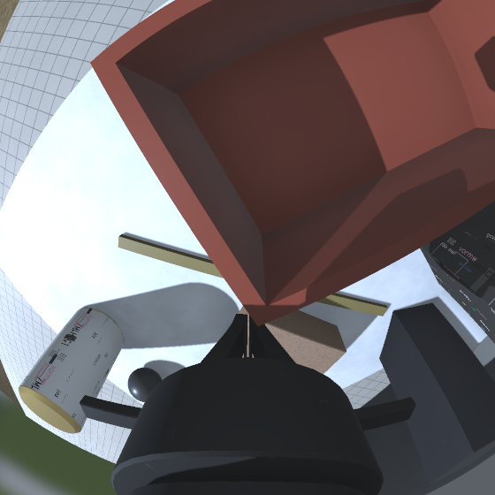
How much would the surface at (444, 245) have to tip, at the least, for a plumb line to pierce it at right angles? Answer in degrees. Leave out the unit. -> 90
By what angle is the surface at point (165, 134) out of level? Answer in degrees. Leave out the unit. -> 90
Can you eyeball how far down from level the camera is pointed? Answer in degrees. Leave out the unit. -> 66
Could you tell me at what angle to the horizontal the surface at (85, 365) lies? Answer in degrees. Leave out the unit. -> 90
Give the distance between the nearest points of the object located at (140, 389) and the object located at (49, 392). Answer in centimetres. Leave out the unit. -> 2.6
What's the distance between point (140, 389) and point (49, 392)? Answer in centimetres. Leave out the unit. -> 11.3
